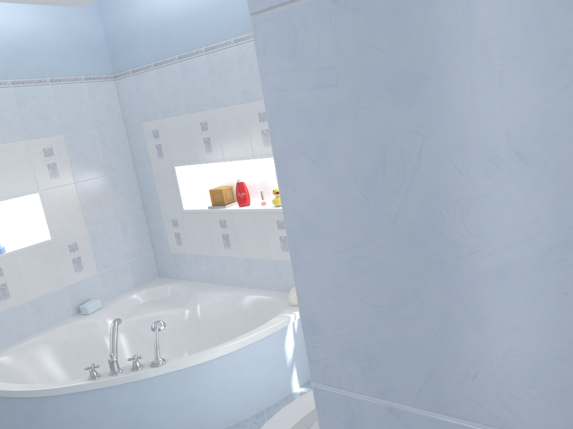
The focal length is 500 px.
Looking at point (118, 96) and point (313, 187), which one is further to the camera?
point (118, 96)

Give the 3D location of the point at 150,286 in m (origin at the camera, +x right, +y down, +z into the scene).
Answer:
(-1.04, 0.55, 3.79)

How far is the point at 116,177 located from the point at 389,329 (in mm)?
3570

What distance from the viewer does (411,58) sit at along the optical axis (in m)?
0.33

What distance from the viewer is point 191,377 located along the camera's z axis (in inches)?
99.8

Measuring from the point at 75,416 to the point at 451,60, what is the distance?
2.70 meters

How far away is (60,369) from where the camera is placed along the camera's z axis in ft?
10.4

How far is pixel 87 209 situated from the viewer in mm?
3504

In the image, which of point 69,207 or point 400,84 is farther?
point 69,207

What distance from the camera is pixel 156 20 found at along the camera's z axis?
10.7 ft

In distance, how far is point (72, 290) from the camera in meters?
3.42

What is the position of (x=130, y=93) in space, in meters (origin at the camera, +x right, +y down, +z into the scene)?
(-1.13, -0.89, 3.61)

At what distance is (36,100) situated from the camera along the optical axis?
10.6ft

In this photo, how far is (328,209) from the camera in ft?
1.34

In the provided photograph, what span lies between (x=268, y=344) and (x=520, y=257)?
252cm

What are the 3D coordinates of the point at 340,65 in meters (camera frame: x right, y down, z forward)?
(0.04, -0.11, 0.37)

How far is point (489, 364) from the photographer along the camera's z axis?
14.1 inches

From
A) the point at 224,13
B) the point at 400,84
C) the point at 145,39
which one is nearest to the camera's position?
the point at 400,84

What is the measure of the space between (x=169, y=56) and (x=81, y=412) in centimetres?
220

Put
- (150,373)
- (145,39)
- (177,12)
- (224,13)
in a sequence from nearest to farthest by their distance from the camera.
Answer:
(150,373) < (224,13) < (177,12) < (145,39)

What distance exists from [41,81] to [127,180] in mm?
897

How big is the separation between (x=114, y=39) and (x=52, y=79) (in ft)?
1.79

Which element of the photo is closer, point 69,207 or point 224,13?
point 224,13
